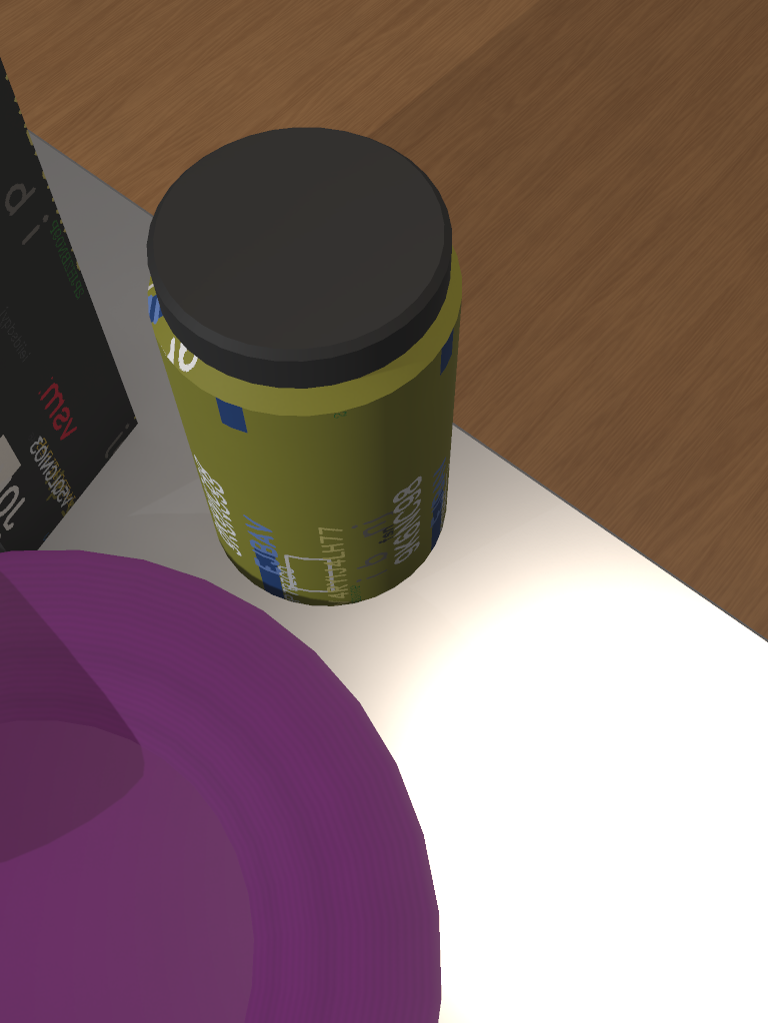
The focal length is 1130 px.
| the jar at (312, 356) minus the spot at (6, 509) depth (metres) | -0.104 |
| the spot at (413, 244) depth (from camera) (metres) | 0.276 |
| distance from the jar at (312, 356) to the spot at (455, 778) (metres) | 0.157 |
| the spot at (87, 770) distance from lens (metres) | 0.355 |
